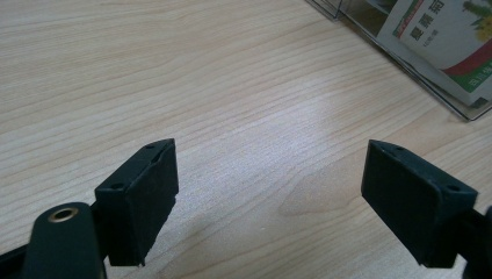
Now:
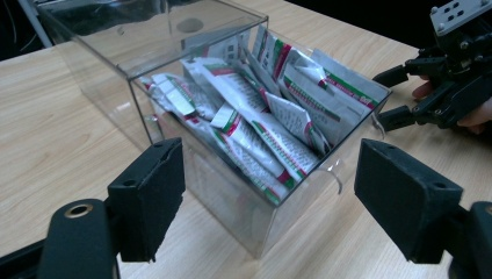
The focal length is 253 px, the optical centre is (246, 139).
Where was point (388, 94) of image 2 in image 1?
moved
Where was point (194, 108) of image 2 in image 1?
out of view
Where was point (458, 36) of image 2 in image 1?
moved
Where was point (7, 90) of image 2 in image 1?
out of view
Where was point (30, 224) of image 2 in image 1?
[199, 34]
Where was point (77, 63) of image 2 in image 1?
out of view
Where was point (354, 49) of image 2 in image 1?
out of view
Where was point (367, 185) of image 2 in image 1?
on the gripper
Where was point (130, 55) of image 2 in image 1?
out of view
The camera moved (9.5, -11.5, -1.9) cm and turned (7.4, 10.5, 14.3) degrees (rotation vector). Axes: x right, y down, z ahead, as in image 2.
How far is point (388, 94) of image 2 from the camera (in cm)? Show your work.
In image 1: it moved, so can't triangulate
Depth: about 18.9 cm
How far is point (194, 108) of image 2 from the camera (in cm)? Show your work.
In image 1: out of view, so can't triangulate
Depth: about 18.2 cm
